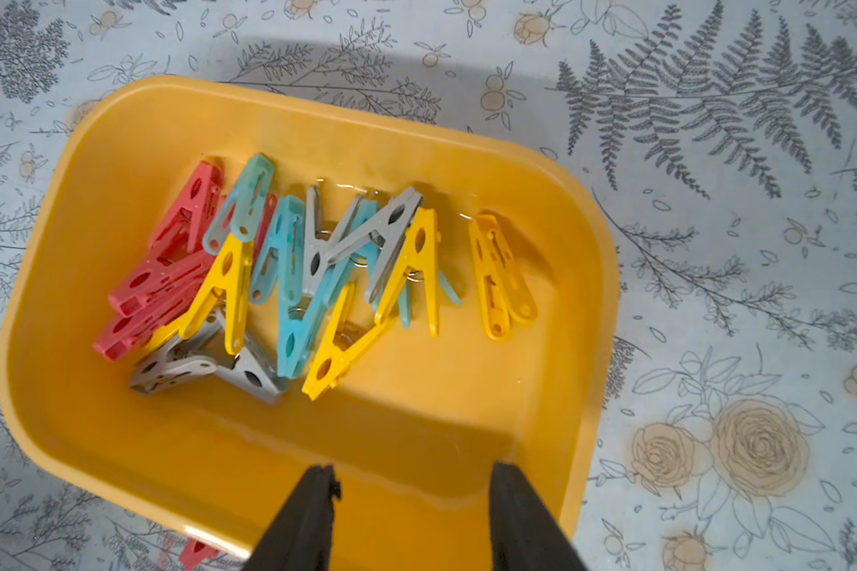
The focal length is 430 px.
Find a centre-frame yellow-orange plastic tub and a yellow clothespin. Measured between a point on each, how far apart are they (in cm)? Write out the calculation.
Centre-frame yellow-orange plastic tub: at (200, 455), depth ≈ 20.6 cm
Yellow clothespin: at (505, 297), depth ≈ 20.7 cm
Difference across the image ≈ 16.1 cm
Depth difference = 20.7 − 20.6 = 0.1 cm
Total distance = √(difference across the image² + depth difference²) = √(16.1² + 0.1²) = 16.1 cm
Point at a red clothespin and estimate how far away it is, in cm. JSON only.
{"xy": [191, 214], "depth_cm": 25.2}
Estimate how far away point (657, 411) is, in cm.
20.5
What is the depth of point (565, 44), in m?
0.239
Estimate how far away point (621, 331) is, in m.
0.213
